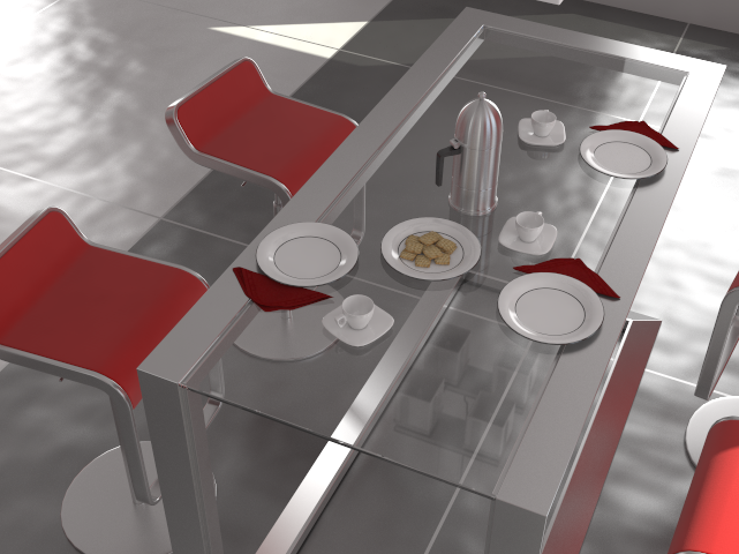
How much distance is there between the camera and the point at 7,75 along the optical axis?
4722mm

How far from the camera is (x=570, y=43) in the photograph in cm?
293

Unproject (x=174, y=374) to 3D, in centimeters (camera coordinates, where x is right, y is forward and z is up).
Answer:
(-36, 192, -18)

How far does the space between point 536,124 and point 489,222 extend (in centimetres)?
37

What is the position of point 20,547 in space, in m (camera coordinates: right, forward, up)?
(-0.93, 2.82, -0.72)

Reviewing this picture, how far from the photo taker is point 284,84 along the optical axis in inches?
185

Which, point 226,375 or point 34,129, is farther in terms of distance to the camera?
point 34,129

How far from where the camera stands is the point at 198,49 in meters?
4.94

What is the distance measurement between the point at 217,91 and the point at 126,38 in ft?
7.15

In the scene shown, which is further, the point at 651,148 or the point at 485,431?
the point at 651,148

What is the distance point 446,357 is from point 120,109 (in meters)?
2.97

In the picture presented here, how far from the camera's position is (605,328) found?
2.02 meters

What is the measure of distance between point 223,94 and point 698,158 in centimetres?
220

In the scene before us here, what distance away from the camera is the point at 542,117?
2549 mm

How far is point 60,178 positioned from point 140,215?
1.38 feet

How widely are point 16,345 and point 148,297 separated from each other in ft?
1.01

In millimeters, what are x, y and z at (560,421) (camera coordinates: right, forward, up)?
(345, 1831, -261)

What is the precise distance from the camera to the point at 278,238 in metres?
2.21

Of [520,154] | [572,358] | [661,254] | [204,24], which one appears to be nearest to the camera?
[572,358]

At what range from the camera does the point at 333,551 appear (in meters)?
2.80

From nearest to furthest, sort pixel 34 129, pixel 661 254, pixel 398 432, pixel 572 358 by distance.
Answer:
pixel 398 432
pixel 572 358
pixel 661 254
pixel 34 129

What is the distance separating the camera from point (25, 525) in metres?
2.87

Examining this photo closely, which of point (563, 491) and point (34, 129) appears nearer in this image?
point (563, 491)
